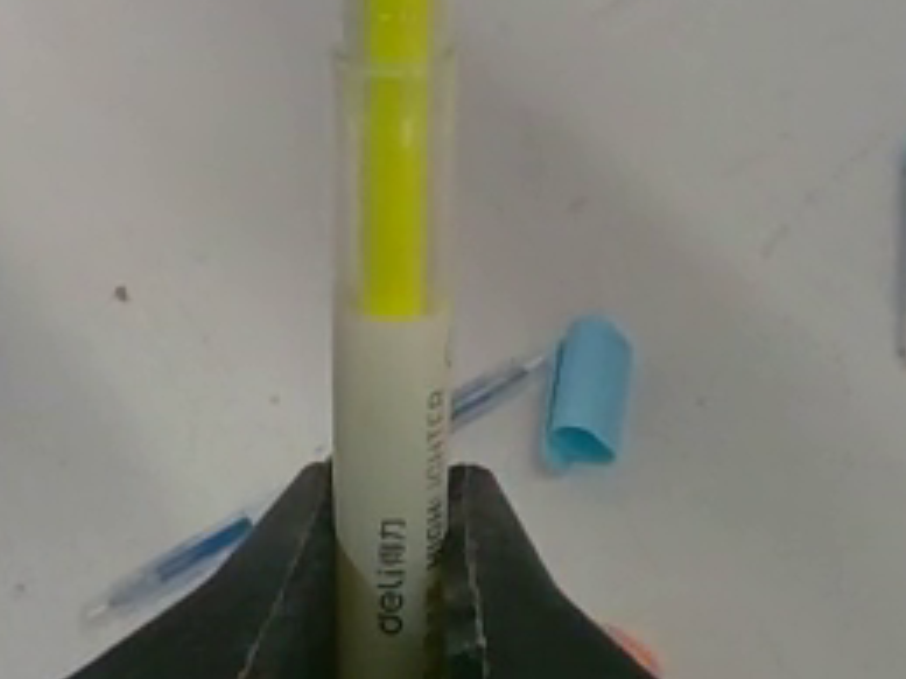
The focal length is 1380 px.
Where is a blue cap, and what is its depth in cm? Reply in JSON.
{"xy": [582, 432], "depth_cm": 39.0}
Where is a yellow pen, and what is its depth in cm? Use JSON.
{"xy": [390, 320], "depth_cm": 11.0}
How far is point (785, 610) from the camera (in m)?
0.369
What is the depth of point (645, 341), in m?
0.420
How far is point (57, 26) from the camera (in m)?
0.529
